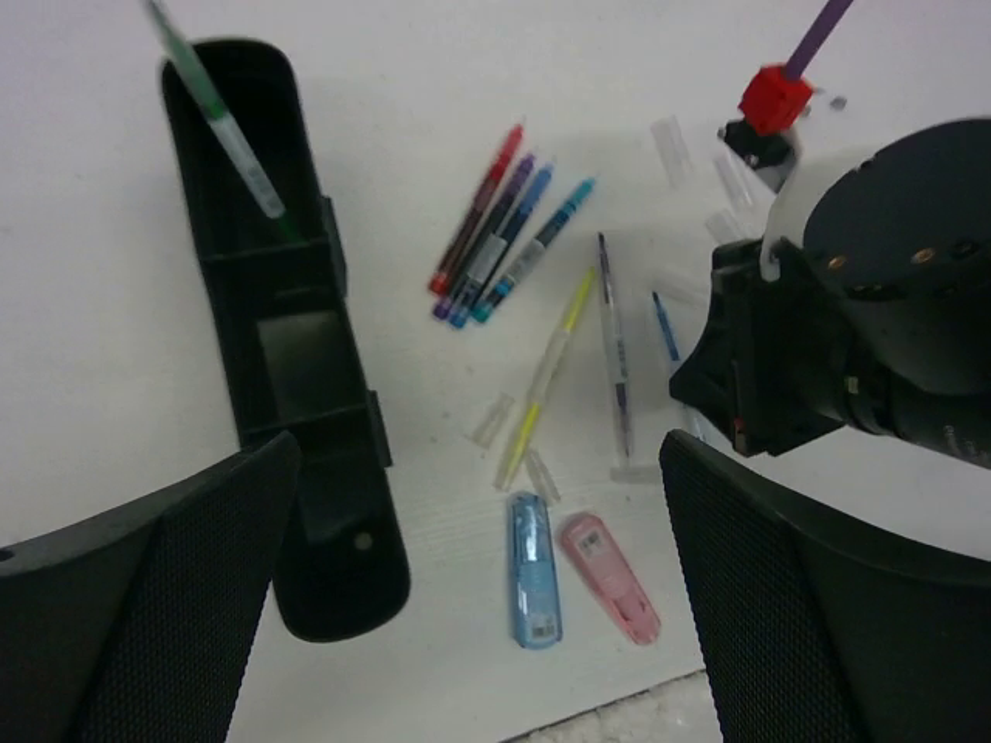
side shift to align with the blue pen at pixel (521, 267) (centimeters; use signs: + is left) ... -1.9
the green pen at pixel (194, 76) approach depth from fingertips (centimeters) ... 16.2
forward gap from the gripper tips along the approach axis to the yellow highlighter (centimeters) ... 15.9
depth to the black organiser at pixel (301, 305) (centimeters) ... 32.5
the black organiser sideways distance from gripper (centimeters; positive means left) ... +10.1
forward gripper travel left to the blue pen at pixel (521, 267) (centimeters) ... 20.4
